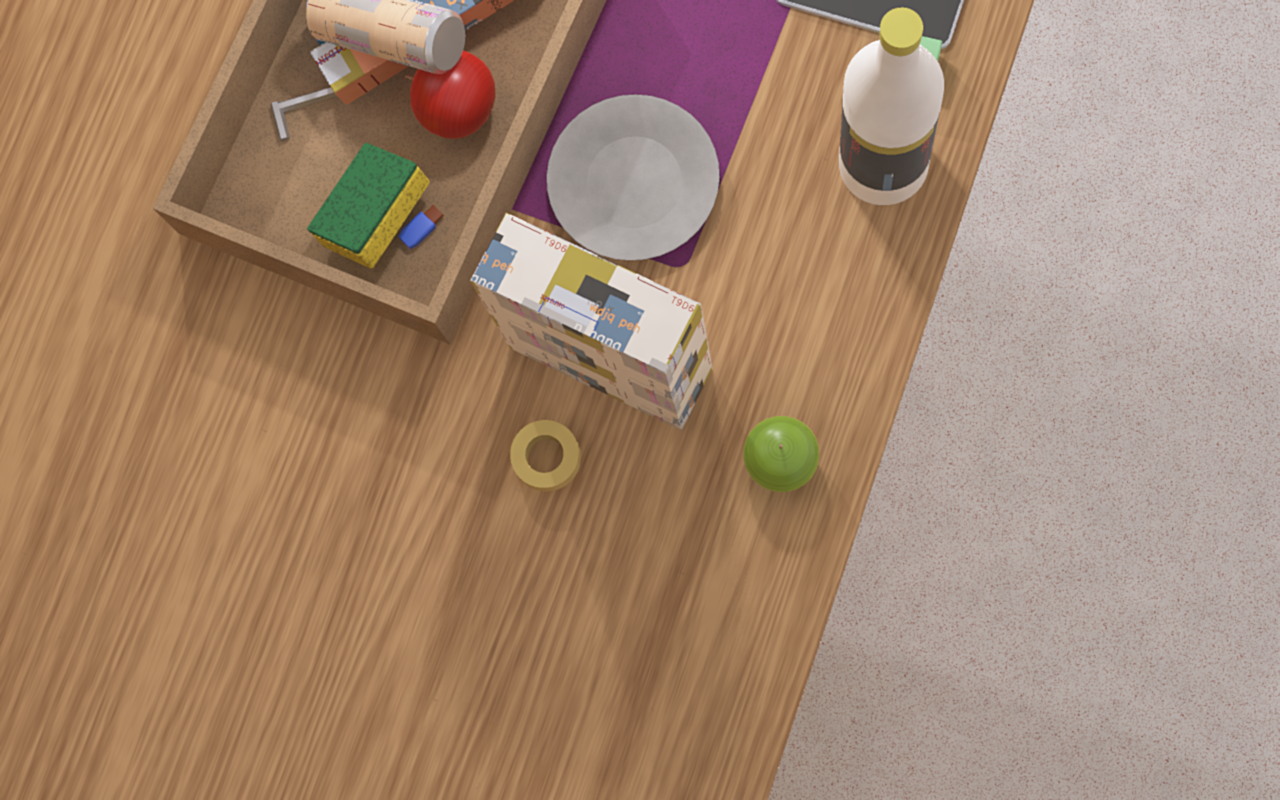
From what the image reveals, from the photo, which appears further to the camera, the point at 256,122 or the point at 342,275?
the point at 256,122

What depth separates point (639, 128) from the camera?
176.9cm

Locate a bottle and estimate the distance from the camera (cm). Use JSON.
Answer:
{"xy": [890, 112], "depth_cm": 154.9}

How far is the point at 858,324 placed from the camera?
1.729 meters

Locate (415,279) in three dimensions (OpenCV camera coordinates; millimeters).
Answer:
(-191, -103, 1761)

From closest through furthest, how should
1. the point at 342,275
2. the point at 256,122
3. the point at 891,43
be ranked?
1. the point at 891,43
2. the point at 342,275
3. the point at 256,122

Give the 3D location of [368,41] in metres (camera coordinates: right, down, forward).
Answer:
(-0.224, -0.296, 1.708)

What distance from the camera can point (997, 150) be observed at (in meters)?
2.525

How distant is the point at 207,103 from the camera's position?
68.13 inches

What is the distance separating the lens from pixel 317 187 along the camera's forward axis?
5.855ft

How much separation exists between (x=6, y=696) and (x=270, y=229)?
17.68 inches

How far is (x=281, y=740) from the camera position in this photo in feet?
5.553

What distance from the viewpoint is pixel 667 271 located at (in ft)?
5.742

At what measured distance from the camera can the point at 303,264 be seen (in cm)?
169.5

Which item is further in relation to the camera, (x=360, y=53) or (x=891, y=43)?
(x=360, y=53)

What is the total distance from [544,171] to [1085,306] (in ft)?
3.075

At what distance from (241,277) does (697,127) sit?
0.412 metres

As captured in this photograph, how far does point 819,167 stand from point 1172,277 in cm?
86.8

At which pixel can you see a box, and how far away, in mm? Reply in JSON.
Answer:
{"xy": [595, 320], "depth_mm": 1520}
